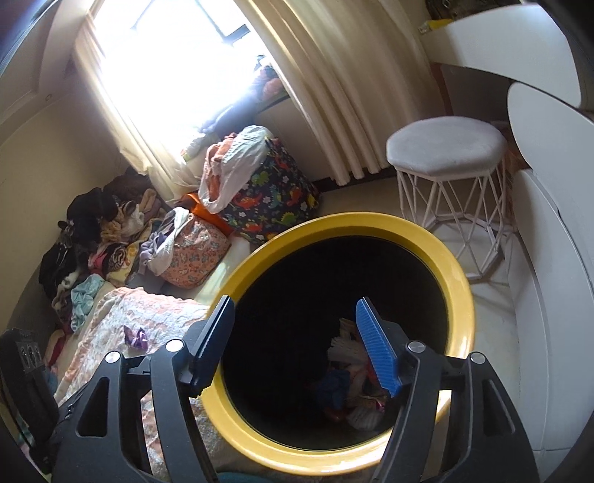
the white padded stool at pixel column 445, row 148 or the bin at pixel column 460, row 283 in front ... bin
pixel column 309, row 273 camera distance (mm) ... 304
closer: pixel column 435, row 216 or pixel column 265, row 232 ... pixel column 435, row 216
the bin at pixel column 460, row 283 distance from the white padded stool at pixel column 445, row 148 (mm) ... 436
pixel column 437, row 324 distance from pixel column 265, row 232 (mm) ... 1095
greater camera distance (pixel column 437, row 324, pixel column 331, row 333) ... pixel column 331, row 333
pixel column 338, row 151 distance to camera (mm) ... 1060
